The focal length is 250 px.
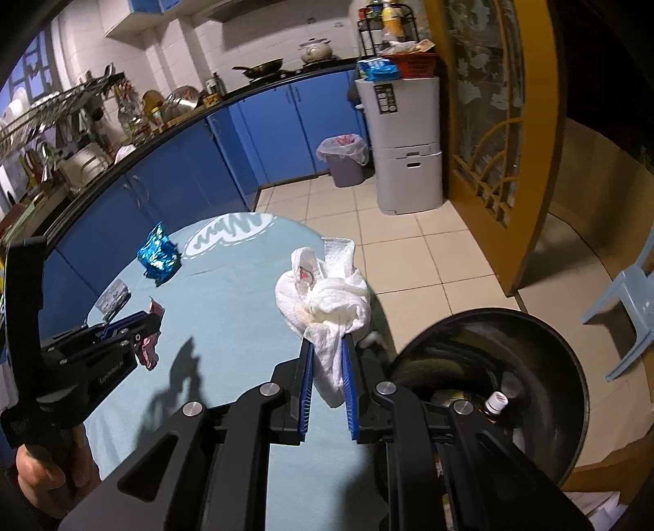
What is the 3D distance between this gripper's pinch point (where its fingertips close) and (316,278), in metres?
0.040

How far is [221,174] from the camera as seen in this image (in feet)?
4.169

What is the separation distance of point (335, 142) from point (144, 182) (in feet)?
3.883

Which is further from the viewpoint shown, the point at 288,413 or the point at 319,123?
the point at 319,123

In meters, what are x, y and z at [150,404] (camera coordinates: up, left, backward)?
(-0.135, 0.189, -0.193)

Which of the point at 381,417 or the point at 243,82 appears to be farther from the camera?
the point at 243,82

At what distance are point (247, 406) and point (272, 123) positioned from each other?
1.777 metres

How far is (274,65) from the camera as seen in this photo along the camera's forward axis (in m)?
1.287

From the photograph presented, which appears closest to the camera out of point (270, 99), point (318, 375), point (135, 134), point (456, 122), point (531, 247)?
point (318, 375)

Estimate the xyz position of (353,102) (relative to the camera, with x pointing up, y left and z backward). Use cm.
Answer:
(110.7, -16.8, -130.2)

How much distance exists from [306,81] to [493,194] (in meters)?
1.270

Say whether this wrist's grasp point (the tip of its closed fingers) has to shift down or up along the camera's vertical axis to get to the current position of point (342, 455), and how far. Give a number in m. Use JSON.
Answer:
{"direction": "down", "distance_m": 0.088}

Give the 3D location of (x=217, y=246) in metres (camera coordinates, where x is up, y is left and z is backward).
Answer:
(0.046, 0.164, -0.349)

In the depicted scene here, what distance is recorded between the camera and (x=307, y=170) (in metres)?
1.722

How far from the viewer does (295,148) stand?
1.584 metres

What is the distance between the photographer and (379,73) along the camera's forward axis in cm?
71.4

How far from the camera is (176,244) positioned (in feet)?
1.293

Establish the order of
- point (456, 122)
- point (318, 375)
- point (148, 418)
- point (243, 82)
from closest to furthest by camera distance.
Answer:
point (318, 375) < point (148, 418) < point (456, 122) < point (243, 82)

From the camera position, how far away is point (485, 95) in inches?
22.18

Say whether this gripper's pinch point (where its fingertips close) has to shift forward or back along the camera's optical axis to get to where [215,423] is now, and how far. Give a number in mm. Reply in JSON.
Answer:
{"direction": "back", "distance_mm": 64}

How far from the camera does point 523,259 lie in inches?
25.47

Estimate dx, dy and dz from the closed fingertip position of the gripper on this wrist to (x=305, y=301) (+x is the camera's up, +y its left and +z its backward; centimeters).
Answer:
(2.4, 1.2, -0.2)

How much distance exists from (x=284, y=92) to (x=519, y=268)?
1594mm

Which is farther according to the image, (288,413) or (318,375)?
(318,375)

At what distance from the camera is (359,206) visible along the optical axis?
1.394m

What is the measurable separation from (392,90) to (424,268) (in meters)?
0.759

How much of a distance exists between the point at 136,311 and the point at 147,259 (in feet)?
0.271
